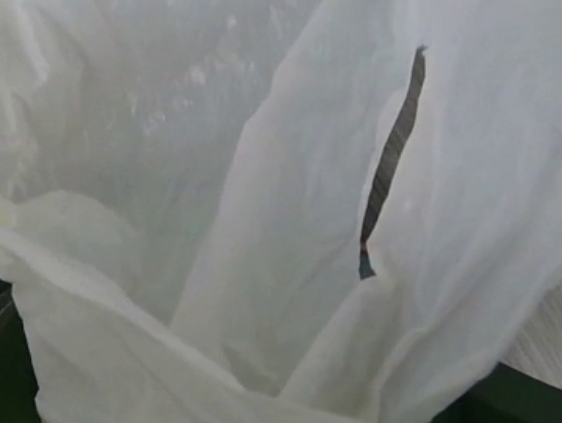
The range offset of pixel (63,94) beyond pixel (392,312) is 5.3 cm.
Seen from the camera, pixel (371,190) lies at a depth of 18.8 cm.
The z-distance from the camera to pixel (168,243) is 19.4 cm.
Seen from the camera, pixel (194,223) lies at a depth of 19.2 cm.
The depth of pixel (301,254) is 18.7 cm.
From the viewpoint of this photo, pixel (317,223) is 18.7 cm away.
